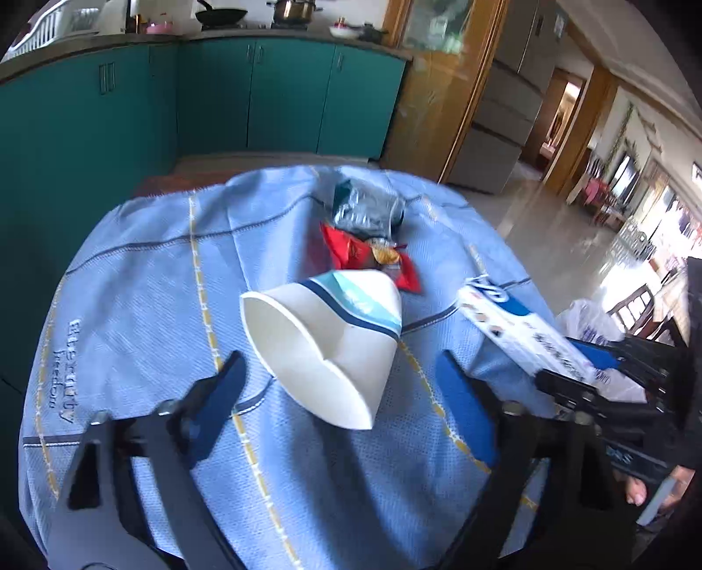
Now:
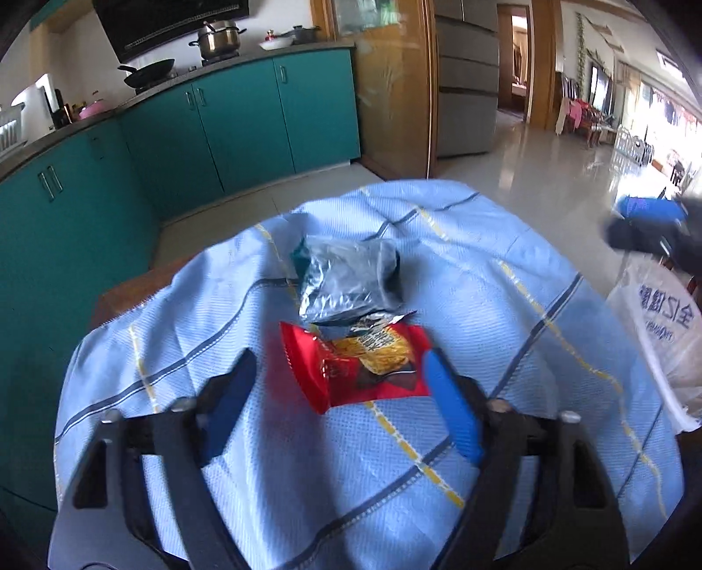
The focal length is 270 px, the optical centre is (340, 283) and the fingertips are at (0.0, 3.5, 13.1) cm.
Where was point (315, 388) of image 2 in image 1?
[338, 257]
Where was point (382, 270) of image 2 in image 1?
[392, 215]
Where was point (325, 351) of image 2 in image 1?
[350, 239]
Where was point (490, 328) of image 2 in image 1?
[451, 274]
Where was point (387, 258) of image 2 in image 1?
[397, 210]
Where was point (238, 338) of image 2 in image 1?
[284, 224]
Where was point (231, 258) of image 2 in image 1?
[284, 179]
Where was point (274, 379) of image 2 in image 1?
[309, 249]
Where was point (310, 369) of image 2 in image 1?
[335, 249]
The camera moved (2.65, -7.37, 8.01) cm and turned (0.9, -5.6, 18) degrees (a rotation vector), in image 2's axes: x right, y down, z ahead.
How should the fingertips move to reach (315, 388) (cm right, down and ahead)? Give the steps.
Same point in image 1: (338, 257)
Lens distortion: small
Without the rotation = (338, 257) rotated by (-0.9, 5.6, -18) degrees = (357, 259)
Disparity in y = 259 - 388 = -129 px
Pixels from centre = 259 - 283 = -24 px
Depth = (focal length * move down - pixels from centre * move ahead) / disparity = (270 * (-7.37) - (-24) * 8.01) / (-129) = (-1989.9 - (-192.24)) / (-129) = -1797.66 / (-129) = 13.9 cm
Right of the camera ~ -1.3 cm
Down from the camera ~ 5.8 cm
Offset = (right, down, depth) - fingertips = (-1.3, 5.8, 13.9) - (0.0, 3.5, 13.1) = (-1.3, 2.3, 0.8) cm
Is that point where the fingertips would close? no
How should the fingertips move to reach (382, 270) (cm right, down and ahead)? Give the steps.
Same point in image 1: (392, 215)
Lens distortion: too large to triangulate
Depth by eye ~ 16.4 cm
Right of the camera = (x - centre x) * depth / focal length = (382 - 340) * 16.4 / 270 = 2.6 cm
Down from the camera = (y - centre y) * depth / focal length = (270 - 283) * 16.4 / 270 = -0.8 cm
Offset = (right, down, depth) - fingertips = (2.6, -0.8, 16.4) - (0.0, 3.5, 13.1) = (2.6, -4.3, 3.3) cm
Is that point where the fingertips would close? no
